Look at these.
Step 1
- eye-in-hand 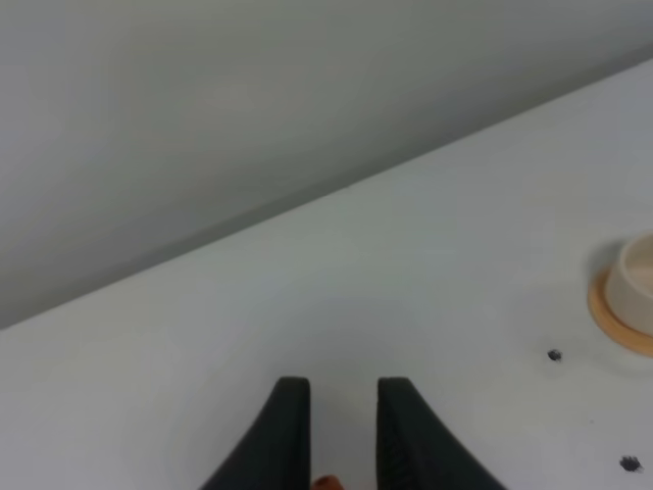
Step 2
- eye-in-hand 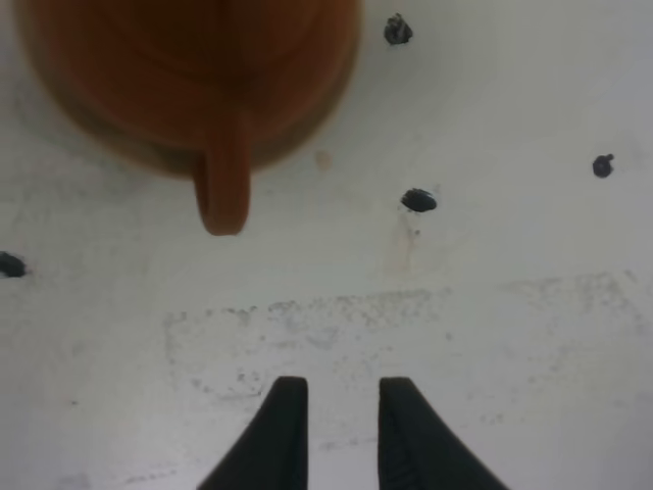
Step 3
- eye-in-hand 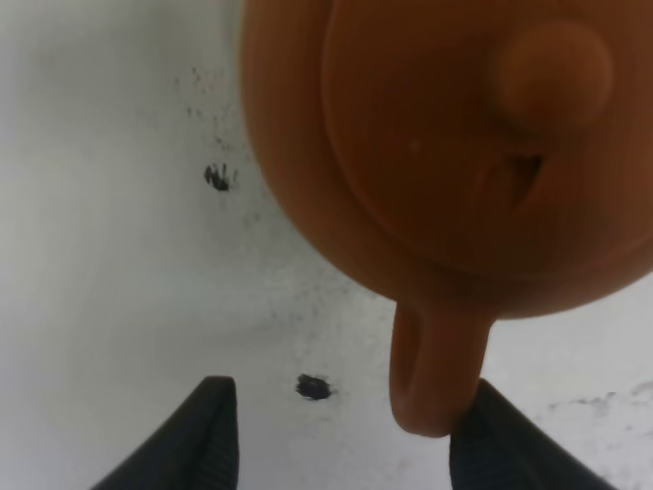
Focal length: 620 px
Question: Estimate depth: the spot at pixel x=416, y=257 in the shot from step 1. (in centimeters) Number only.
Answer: 44.3

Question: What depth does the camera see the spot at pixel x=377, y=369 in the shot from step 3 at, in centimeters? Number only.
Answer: 16.7

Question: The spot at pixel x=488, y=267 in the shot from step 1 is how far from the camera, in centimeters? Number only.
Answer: 42.9

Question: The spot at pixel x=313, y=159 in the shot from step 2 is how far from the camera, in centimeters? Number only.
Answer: 22.3

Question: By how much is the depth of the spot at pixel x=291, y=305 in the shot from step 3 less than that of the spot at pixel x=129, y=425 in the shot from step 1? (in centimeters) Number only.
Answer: 22.7

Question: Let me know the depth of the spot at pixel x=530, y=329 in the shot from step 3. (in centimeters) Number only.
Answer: 16.3

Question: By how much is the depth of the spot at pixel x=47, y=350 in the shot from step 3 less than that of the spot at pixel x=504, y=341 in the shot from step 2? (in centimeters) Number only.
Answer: 8.3

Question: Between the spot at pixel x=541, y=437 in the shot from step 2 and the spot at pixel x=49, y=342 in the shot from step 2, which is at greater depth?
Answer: spot at pixel x=541, y=437 in the shot from step 2

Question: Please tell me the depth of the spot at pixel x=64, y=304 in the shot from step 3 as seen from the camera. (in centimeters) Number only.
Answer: 16.6

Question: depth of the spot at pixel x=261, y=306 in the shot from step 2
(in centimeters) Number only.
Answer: 22.3

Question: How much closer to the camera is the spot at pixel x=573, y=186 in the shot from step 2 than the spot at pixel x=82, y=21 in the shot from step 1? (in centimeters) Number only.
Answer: 10.8

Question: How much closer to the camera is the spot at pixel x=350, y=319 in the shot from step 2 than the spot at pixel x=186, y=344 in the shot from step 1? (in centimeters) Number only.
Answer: 19.1

